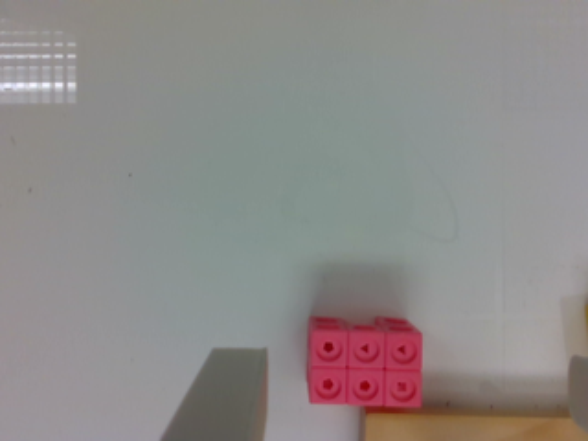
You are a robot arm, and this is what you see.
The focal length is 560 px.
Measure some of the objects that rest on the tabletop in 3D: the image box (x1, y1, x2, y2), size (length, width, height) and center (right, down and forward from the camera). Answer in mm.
- pink cube block: [309, 316, 349, 368]; [22, 21, 35]; [18, 66, 314] mm
- pink cube block: [377, 318, 423, 371]; [24, 20, 36]; [57, 67, 314] mm

